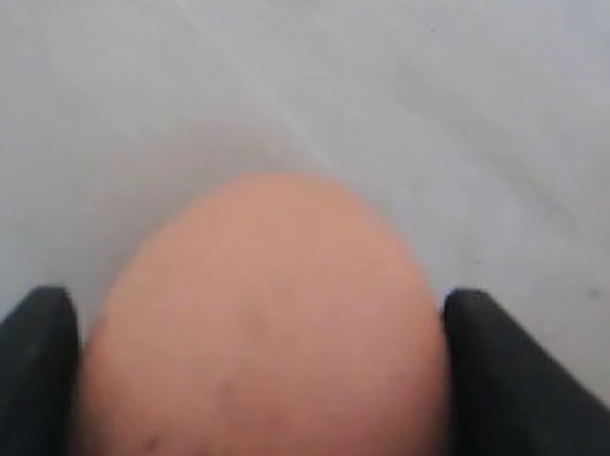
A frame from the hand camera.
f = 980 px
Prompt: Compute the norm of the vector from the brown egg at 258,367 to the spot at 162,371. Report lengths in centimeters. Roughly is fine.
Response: It's about 1 cm.

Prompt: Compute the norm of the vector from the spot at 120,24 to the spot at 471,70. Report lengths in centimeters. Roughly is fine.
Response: It's about 5 cm.

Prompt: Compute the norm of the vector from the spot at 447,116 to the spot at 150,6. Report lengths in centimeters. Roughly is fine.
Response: It's about 5 cm.

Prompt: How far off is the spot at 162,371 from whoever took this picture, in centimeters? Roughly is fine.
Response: It's 9 cm away.

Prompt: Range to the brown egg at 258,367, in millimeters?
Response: Its depth is about 91 mm.

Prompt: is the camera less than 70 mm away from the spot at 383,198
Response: Nope

